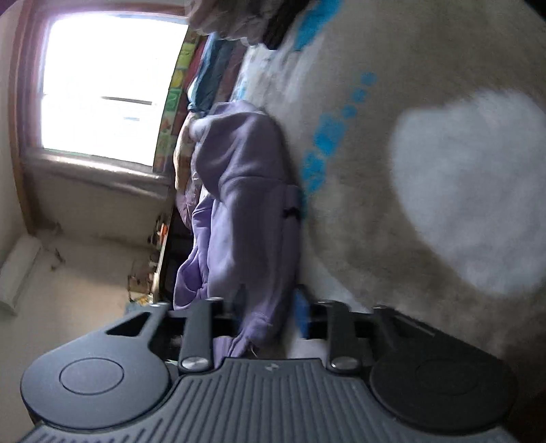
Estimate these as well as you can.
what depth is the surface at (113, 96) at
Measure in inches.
57.6 inches from the camera.
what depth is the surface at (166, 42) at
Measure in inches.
51.9 inches from the camera.
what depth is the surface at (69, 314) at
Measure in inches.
60.8 inches from the camera.
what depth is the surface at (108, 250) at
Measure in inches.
85.0 inches from the camera.
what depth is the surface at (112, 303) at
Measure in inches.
71.8 inches from the camera.
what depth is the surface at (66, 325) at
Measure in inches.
57.7 inches from the camera.
